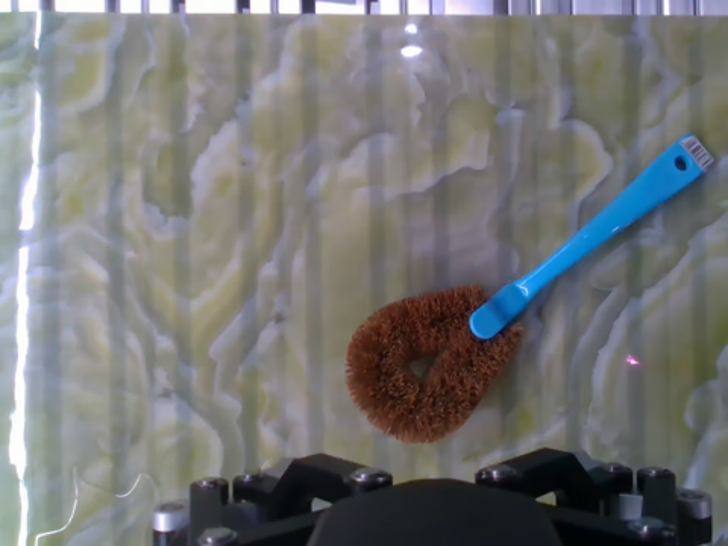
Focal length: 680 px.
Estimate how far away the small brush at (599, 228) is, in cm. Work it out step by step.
True size ≈ 18.1 cm
Opposite edges: (471, 328), (703, 147)
Size in the image = sqrt((703 - 471)^2 + (328 - 147)^2) = 294 px
Distance from the camera = focal length * true size / size in the image = 680 * 18.1 / 294 = 41.9 cm
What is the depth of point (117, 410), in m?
0.422
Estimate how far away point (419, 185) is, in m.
0.426
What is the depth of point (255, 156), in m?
0.424
